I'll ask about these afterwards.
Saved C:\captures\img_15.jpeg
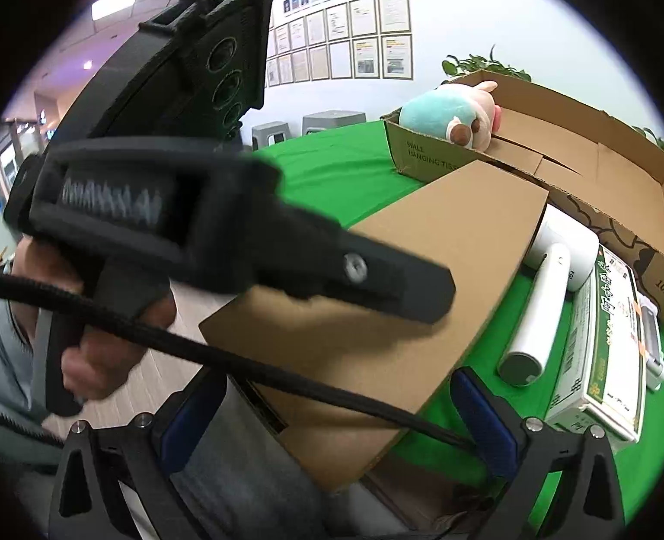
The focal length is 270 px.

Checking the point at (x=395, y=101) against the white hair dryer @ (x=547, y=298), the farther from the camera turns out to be the point at (x=395, y=101).
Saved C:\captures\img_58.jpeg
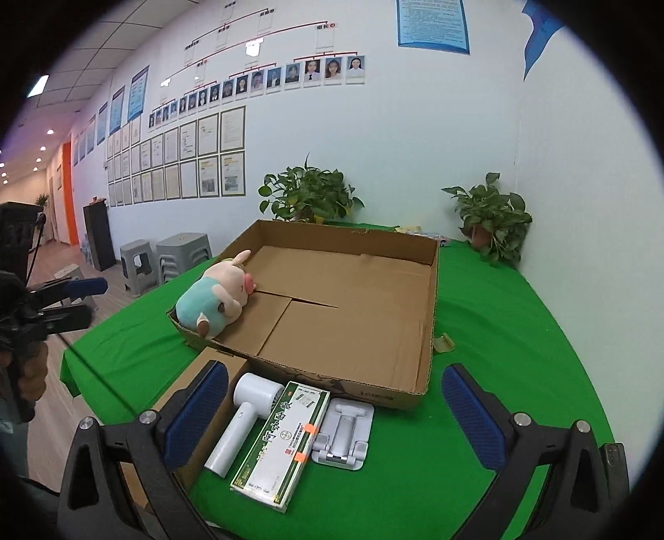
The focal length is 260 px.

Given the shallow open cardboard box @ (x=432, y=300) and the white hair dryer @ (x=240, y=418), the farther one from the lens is the shallow open cardboard box.
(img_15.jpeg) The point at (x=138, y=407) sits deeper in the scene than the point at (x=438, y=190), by 21.0 inches.
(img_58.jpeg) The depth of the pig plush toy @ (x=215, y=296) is 15.5 inches.
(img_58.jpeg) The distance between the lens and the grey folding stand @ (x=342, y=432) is 10.8 inches.
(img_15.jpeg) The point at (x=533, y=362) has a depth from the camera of 3.7 inches.
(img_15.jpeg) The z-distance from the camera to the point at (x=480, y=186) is 6.6 inches.
